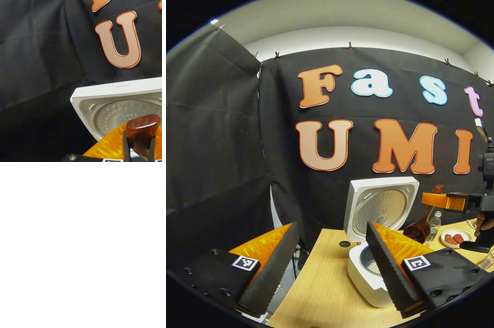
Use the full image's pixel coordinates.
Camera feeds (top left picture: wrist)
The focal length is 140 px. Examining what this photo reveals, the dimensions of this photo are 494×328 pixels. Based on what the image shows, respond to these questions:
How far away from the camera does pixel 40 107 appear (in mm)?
756

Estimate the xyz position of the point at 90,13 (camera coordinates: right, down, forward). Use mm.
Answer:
(28, -474, 757)

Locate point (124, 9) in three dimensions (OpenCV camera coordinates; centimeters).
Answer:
(18.6, -39.4, 54.1)

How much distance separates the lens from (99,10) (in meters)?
0.68

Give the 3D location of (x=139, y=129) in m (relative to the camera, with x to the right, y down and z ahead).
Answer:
(0.045, 0.048, 0.099)

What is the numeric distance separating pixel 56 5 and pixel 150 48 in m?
0.86

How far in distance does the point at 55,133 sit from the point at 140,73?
2.150 ft

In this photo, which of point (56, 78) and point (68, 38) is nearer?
point (56, 78)

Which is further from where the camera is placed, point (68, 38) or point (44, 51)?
point (68, 38)

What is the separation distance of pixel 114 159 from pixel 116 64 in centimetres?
68.6

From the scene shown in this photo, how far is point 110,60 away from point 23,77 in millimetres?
529

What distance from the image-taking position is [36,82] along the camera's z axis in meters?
0.77

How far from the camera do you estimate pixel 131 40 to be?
0.57m

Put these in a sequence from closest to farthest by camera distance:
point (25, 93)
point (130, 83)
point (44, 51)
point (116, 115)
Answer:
point (130, 83) < point (116, 115) < point (25, 93) < point (44, 51)

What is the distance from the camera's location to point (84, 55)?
36.60 inches

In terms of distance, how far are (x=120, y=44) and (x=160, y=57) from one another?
0.766ft

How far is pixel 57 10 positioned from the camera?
93.7 cm

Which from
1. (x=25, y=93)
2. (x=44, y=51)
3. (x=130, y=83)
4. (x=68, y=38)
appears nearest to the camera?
(x=130, y=83)

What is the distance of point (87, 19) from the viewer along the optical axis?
79.5 cm

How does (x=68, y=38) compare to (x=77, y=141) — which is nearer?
(x=77, y=141)

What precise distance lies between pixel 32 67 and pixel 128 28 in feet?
1.95

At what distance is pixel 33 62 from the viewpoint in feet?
2.56

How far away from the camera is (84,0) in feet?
2.50
